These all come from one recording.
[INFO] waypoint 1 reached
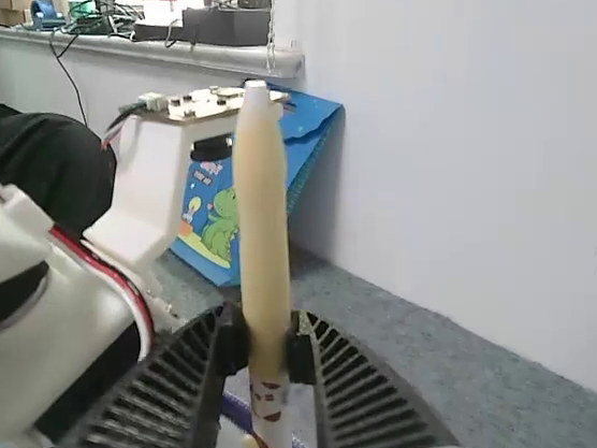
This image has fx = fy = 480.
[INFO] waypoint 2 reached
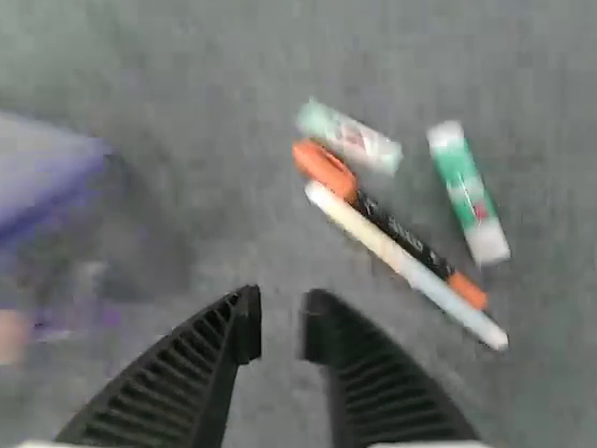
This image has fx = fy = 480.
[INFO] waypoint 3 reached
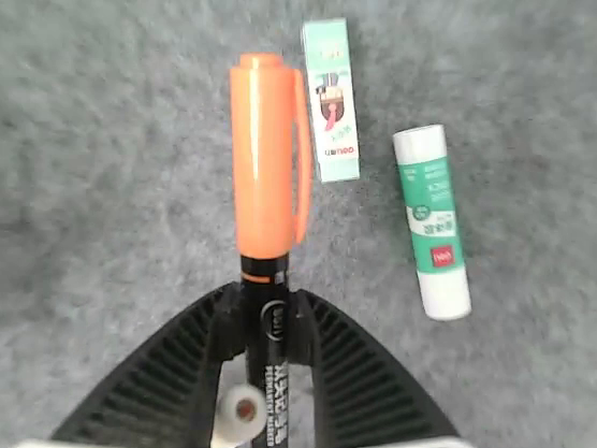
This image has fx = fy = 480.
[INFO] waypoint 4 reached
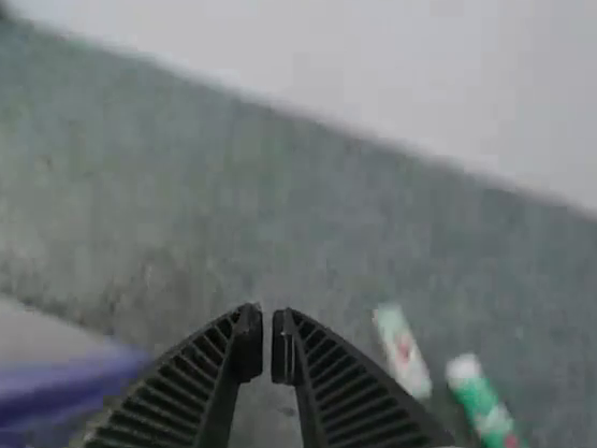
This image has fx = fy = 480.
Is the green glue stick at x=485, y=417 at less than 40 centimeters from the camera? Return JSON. {"estimate": true}
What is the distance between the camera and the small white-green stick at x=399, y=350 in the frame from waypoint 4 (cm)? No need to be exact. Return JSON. {"estimate_cm": 30}
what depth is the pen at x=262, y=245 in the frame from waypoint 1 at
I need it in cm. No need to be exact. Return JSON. {"estimate_cm": 11}
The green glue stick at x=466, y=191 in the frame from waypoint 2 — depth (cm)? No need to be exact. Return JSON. {"estimate_cm": 27}
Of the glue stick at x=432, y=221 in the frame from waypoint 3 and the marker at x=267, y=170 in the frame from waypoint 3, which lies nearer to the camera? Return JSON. {"estimate": "marker"}
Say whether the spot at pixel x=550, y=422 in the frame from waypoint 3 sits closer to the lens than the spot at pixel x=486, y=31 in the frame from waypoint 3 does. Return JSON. {"estimate": false}
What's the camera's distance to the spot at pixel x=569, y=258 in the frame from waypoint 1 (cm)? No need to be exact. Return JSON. {"estimate_cm": 44}
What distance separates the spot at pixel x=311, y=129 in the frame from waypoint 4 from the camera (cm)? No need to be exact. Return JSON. {"estimate_cm": 46}
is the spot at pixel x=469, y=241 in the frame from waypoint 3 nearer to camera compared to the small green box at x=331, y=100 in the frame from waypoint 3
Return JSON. {"estimate": false}
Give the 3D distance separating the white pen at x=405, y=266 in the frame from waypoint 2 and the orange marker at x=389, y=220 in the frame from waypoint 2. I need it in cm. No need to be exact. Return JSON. {"estimate_cm": 3}
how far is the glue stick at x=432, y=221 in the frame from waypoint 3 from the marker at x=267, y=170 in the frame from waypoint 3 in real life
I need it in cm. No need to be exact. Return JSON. {"estimate_cm": 11}
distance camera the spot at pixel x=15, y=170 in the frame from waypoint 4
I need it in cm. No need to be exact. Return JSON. {"estimate_cm": 37}
